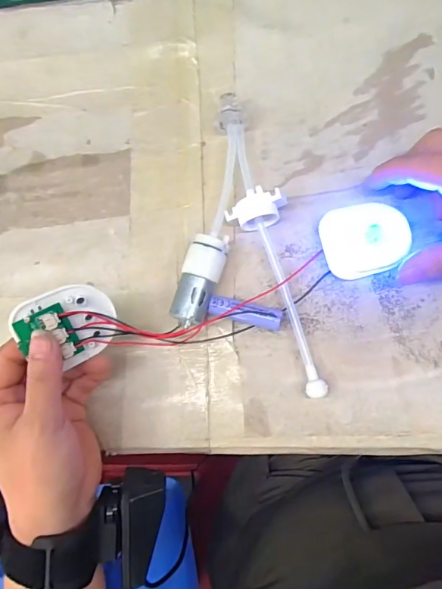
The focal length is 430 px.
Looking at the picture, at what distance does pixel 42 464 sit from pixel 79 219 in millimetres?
178

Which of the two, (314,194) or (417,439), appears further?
(314,194)

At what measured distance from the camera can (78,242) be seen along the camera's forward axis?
12.79 inches

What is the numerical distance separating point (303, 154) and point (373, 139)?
1.89 inches

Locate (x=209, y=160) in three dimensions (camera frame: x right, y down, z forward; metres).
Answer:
(-0.009, -0.099, 0.319)

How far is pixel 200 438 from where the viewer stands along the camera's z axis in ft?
0.956

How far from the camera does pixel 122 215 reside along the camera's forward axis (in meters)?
0.323

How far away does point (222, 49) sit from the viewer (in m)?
0.319

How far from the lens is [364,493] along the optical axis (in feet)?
1.102

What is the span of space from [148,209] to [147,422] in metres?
0.152

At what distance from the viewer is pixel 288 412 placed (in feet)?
0.935

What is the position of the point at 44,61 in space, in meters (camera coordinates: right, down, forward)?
(-0.139, -0.184, 0.341)

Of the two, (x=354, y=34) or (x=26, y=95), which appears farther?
(x=26, y=95)

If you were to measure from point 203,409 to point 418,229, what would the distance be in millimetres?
187

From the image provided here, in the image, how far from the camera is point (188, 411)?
0.965ft

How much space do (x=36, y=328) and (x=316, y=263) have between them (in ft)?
0.602

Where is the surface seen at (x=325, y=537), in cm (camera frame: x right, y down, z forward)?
(7.8, 18.3, 32.5)

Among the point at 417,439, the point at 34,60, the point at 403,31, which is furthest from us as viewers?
the point at 34,60

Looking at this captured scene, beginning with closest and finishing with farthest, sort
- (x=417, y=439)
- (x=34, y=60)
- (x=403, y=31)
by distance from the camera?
(x=417, y=439) < (x=403, y=31) < (x=34, y=60)

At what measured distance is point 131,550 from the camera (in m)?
0.271

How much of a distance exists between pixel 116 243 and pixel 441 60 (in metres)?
0.261

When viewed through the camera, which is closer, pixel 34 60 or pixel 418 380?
pixel 418 380

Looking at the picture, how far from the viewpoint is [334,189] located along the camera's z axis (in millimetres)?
302
